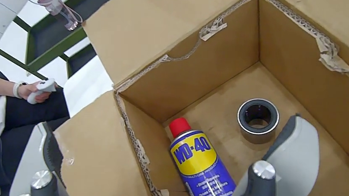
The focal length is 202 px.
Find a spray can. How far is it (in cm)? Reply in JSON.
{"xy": [199, 169], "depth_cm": 27.8}
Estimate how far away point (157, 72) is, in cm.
28.1
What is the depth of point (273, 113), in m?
0.258
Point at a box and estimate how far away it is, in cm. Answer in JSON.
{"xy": [318, 22], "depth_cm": 18.9}
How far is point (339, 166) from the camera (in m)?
0.262
